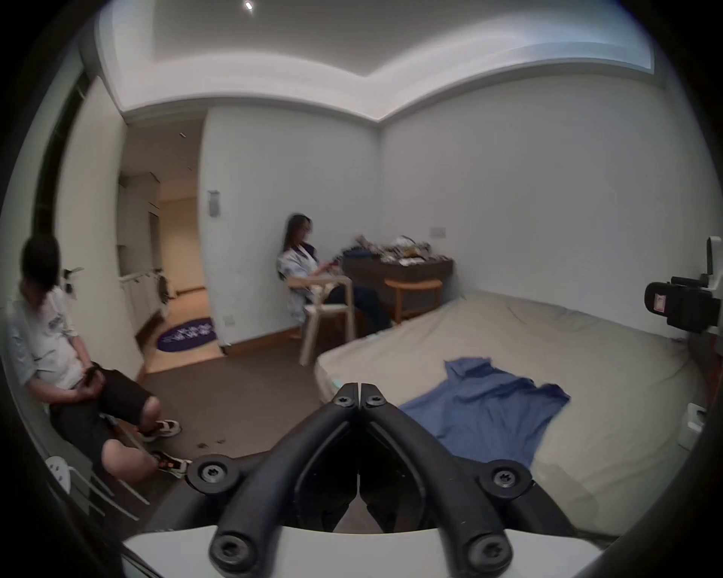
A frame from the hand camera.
[INFO] the spot at <414, 262> z distance from camera: 1.54 m
[INFO] closer to viewer the spot at <229, 126> vs the spot at <190, 229>: the spot at <229, 126>
[INFO] farthest of the spot at <269, 374> and the spot at <469, 243>: the spot at <469, 243>
[INFO] distance from camera to the spot at <311, 285>: 1.48 m
[INFO] depth of the spot at <499, 241>: 1.45 m
